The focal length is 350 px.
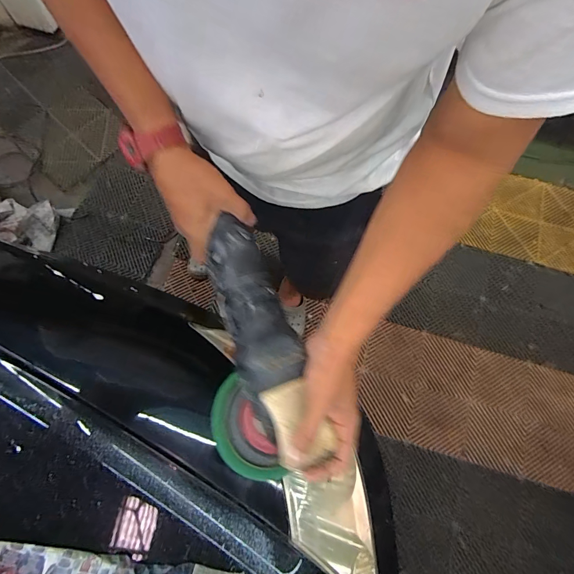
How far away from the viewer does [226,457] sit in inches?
17.96

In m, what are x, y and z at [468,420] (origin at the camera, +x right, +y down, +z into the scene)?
(0.647, 0.477, 1.261)

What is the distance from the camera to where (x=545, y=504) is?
1.334 metres

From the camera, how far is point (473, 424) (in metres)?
1.255

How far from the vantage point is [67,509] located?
36.8 cm

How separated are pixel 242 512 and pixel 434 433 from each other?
1.016 meters

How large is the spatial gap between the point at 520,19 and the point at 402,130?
0.222 metres

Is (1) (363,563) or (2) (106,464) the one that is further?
(1) (363,563)

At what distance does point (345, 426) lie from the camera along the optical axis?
0.395 meters

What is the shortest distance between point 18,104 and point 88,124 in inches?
14.67

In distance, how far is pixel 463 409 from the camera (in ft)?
4.203

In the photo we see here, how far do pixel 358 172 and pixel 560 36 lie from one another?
0.894ft

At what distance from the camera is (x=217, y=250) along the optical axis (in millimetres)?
428

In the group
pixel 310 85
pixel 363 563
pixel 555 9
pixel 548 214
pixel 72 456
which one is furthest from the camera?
pixel 548 214

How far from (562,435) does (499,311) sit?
0.477 meters

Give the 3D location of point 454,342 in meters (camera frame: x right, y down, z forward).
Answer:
(0.652, 0.216, 1.376)

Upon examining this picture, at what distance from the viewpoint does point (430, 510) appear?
1.215 meters

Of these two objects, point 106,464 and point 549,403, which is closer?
point 106,464

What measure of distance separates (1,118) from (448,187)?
2.075m

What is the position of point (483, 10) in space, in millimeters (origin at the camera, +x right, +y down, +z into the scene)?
(114, -160, 205)

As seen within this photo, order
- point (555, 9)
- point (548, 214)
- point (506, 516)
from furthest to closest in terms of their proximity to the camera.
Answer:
point (548, 214) > point (506, 516) > point (555, 9)

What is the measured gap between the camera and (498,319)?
4.639 feet

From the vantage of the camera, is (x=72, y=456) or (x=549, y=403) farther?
(x=549, y=403)
